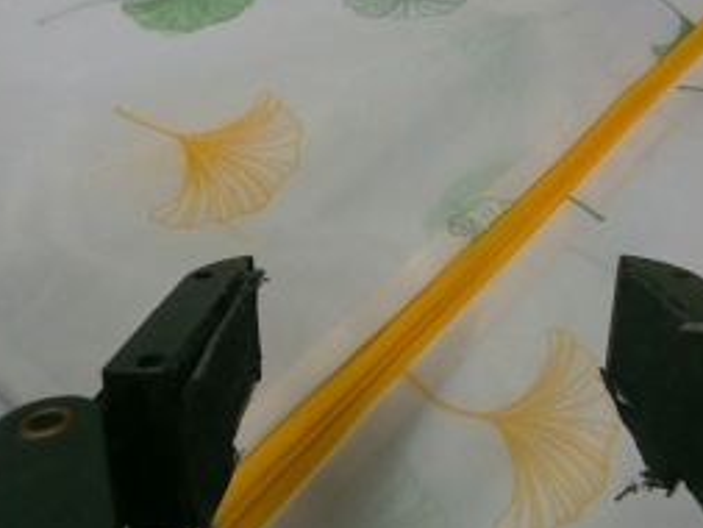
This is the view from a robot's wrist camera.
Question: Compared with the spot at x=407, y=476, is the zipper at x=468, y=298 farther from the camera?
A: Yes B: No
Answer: A

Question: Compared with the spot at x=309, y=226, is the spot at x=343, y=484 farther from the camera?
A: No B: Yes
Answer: A

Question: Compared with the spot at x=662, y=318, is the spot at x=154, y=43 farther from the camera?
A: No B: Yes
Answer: B

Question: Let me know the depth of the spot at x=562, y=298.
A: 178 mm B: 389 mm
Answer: A

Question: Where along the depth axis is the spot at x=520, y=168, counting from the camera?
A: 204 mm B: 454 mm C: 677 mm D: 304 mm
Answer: A

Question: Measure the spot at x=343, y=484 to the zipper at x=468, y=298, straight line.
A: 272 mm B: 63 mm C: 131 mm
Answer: B

